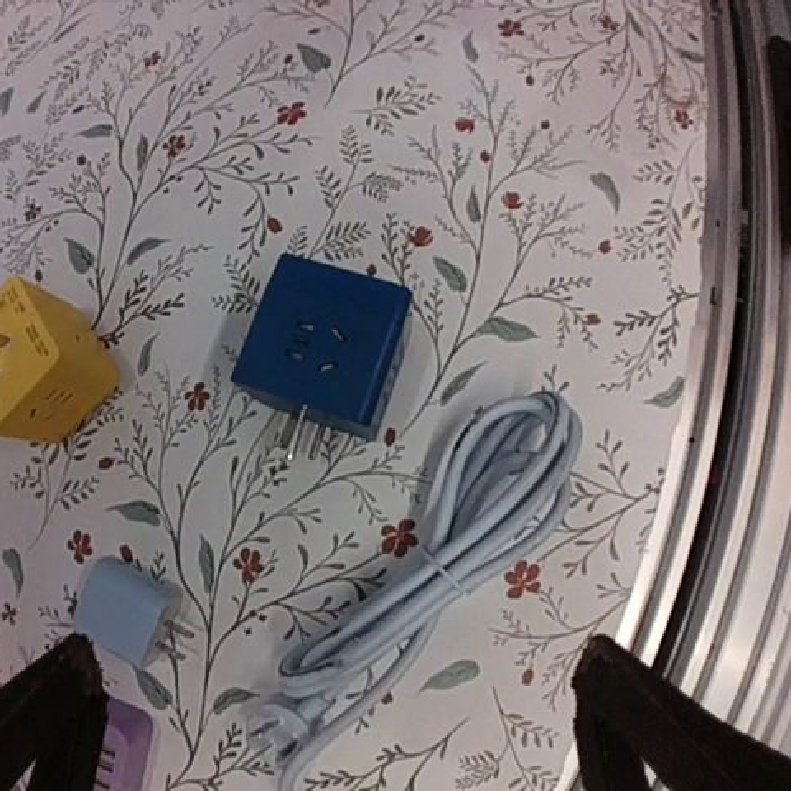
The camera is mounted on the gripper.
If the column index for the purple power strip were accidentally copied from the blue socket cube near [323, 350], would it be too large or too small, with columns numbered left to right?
Too large.

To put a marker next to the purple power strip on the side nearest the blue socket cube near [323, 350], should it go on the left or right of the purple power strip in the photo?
Right.

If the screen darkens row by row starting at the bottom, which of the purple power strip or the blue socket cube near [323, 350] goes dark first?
The purple power strip.

